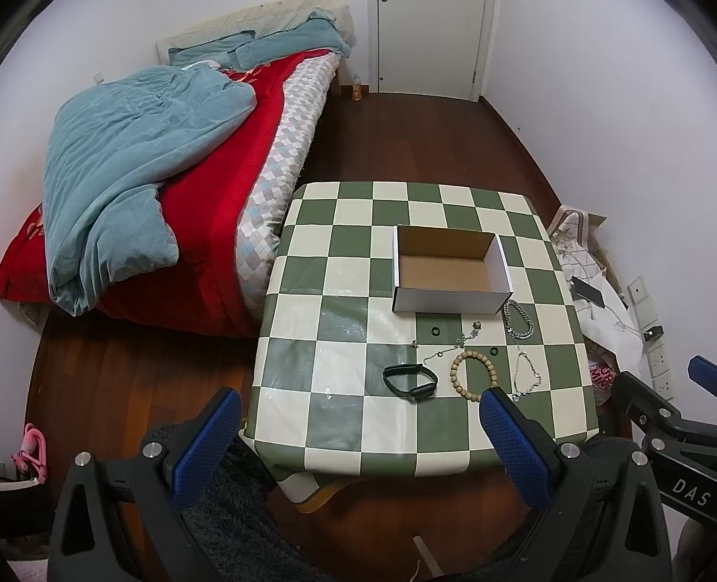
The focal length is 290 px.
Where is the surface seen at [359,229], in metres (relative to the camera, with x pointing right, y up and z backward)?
(0.002, 0.119, -0.552)

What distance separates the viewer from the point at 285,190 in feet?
2.158

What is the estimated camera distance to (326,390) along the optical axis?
0.393 metres

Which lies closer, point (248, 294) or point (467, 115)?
point (248, 294)

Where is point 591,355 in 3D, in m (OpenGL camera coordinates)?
(0.744, -0.197, -0.684)

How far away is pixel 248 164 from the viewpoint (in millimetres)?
623

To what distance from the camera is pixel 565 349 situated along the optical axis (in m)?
0.407

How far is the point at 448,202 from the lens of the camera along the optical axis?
0.594 meters

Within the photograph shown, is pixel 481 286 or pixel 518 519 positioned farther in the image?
pixel 518 519

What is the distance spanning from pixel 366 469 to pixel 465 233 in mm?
403

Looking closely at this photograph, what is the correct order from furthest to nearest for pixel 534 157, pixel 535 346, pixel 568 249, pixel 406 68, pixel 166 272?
pixel 406 68 → pixel 534 157 → pixel 568 249 → pixel 166 272 → pixel 535 346

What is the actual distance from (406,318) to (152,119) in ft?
3.052

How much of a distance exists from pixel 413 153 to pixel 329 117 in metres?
0.719

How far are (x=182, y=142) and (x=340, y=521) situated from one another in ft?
3.603

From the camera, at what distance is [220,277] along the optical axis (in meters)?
0.544

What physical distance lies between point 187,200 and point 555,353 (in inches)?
31.46

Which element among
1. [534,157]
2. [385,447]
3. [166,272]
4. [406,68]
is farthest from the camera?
[406,68]

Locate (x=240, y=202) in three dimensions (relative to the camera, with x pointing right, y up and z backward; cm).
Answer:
(-24.6, 18.8, -55.1)

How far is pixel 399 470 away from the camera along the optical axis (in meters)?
0.333

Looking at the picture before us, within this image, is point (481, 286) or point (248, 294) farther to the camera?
point (248, 294)

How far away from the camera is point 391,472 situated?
0.334 meters

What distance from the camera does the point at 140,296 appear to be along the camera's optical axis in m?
0.599

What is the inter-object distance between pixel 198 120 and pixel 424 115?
1.664m
